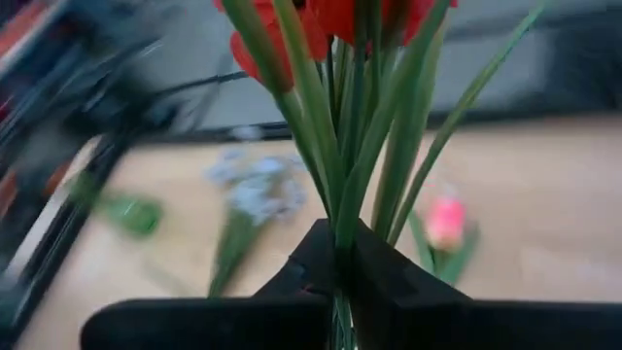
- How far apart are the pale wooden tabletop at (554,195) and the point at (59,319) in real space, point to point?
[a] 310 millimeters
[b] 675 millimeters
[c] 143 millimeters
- b
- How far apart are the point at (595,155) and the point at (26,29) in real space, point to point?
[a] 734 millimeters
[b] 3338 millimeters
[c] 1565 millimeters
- b
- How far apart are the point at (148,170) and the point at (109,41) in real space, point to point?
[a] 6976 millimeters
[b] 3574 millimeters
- b
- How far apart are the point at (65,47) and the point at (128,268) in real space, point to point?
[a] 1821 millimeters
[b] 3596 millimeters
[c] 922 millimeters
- b
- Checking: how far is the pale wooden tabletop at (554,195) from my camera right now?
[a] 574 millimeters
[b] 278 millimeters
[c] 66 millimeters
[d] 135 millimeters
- b
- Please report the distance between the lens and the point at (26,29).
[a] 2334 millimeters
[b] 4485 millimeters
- a
